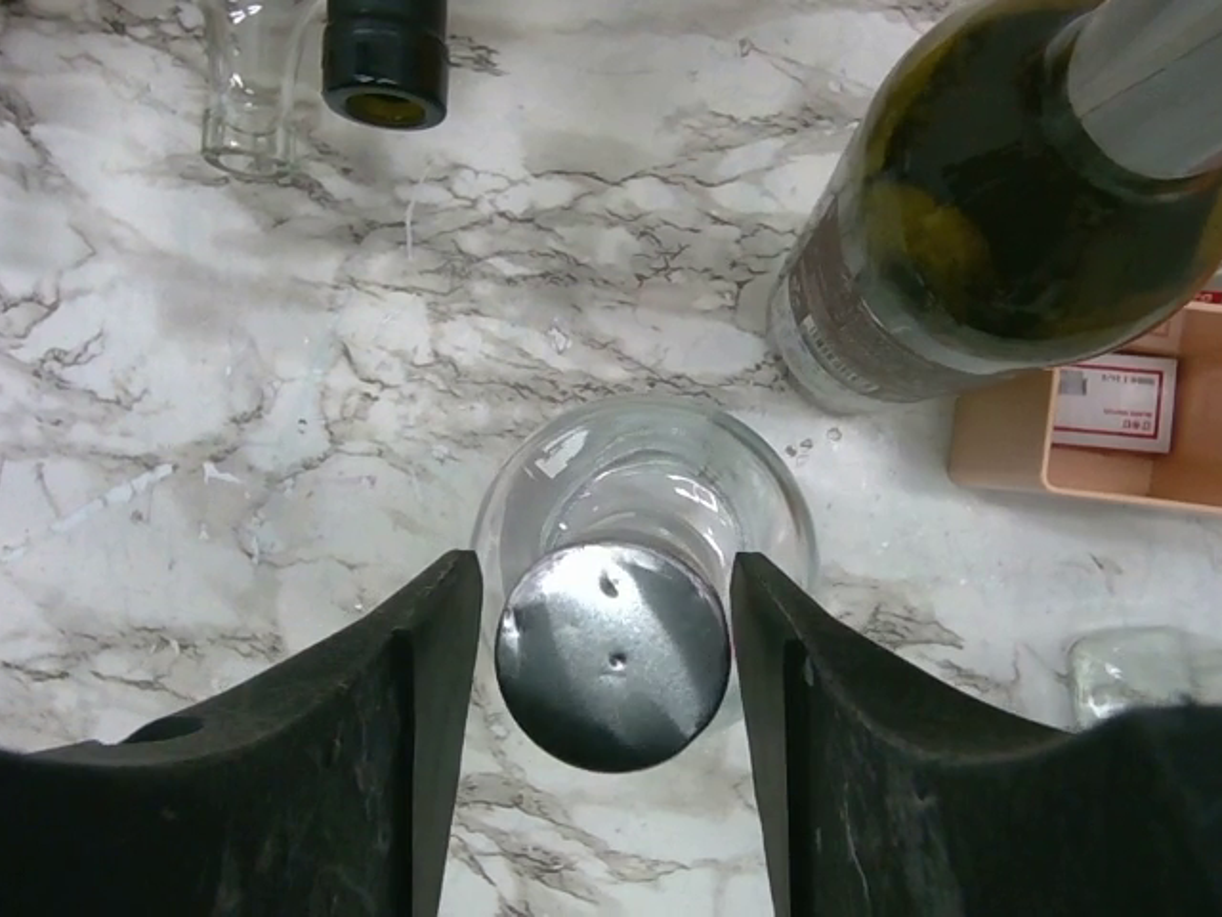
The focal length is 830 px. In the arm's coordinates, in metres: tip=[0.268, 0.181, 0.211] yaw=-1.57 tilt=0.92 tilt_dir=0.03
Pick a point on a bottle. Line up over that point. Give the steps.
Bottle: at (1030, 211)
Where the gripper would land: (609, 568)
Error right in the image ≈ 0.072 m
Error up in the image ≈ 0.060 m
Image right, in the arm's axes = (cos(yaw), sin(yaw)) = (cos(-1.57), sin(-1.57)) = (0.001, -1.000)
Image up, in the arm's axes = (-sin(yaw), cos(yaw)) = (1.000, 0.001)
Move = error right × image right + error up × image up = 0.072 × (0.001, -1.000) + 0.060 × (1.000, 0.001) = (0.060, -0.072) m
Target = tip + move = (0.268, 0.181) + (0.060, -0.072) = (0.328, 0.109) m
Distance to move = √(0.060² + (-0.072)²) = 0.094 m
Already lined up (within 0.02 m)? 0.094 ≥ 0.02, so no
